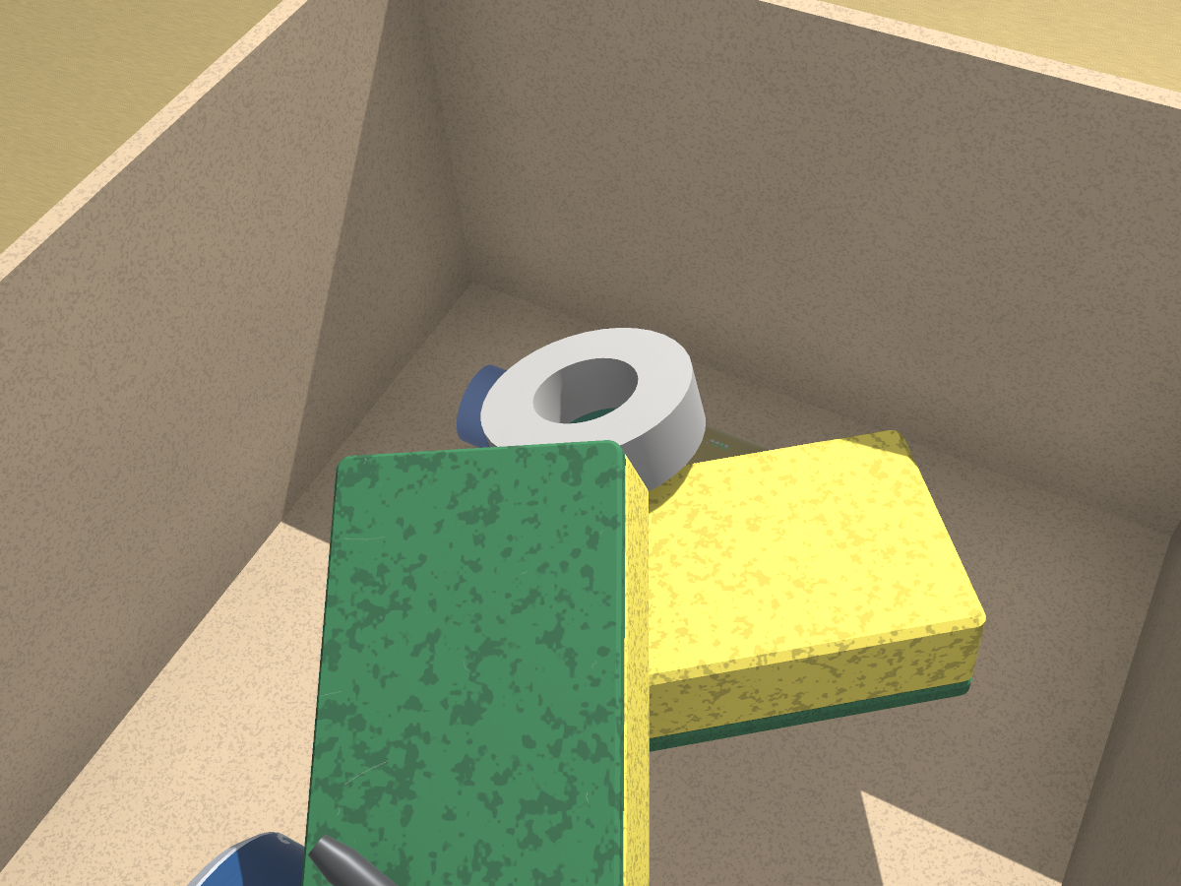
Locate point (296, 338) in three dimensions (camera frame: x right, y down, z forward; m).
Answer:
(-0.100, -0.036, 0.429)

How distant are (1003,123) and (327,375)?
0.24m

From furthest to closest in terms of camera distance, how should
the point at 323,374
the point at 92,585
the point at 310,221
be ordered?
the point at 323,374 → the point at 310,221 → the point at 92,585

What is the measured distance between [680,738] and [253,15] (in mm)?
1831

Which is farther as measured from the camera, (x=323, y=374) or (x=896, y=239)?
(x=323, y=374)

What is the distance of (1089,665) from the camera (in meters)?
0.41

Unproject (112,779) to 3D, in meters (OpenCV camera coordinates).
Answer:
(-0.153, 0.108, 0.405)

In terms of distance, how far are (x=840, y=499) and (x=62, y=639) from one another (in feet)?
0.76

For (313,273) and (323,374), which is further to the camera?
(323,374)

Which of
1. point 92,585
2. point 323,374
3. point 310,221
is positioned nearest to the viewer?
point 92,585

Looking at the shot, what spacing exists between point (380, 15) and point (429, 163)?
2.75 inches

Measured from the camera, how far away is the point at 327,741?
0.29 metres

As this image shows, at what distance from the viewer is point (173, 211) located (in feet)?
1.16

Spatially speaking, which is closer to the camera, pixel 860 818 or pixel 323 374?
pixel 860 818

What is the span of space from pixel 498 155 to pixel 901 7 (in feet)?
5.17

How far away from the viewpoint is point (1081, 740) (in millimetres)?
397

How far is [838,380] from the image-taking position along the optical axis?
46.5 centimetres

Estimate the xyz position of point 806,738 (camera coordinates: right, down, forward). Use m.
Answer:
(0.069, 0.094, 0.402)

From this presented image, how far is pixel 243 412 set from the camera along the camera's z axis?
16.42 inches

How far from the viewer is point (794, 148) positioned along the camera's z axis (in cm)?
39.4

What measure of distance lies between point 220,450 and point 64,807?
123 mm

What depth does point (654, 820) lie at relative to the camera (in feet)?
1.27

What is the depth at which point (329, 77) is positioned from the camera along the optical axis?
0.39m
